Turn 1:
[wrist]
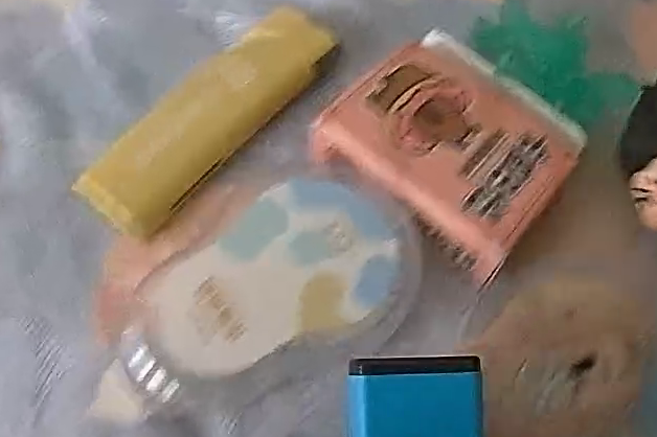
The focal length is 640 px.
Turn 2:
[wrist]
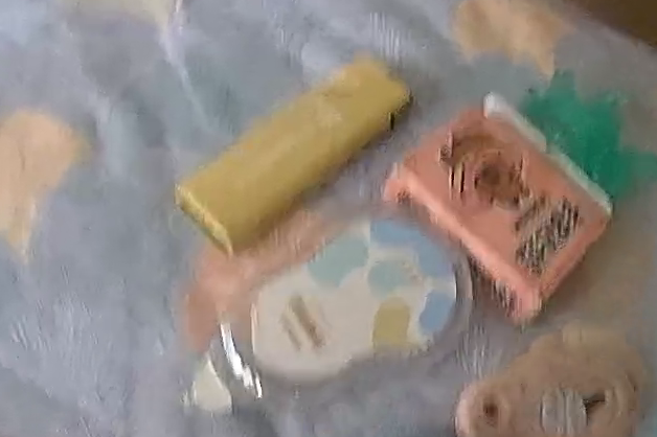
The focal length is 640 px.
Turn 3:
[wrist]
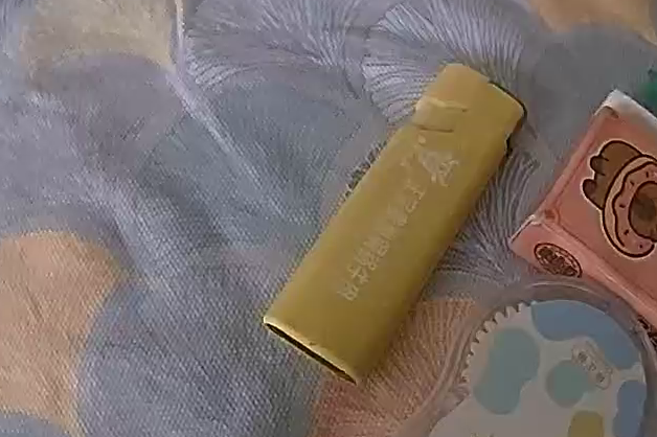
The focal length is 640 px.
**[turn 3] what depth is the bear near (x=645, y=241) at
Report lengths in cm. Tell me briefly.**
I'd say 13.5cm.

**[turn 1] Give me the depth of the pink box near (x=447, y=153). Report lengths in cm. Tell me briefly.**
I'd estimate 14.8cm.

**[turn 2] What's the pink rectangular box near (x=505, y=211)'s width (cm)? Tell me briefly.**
Roughly 5.7cm.

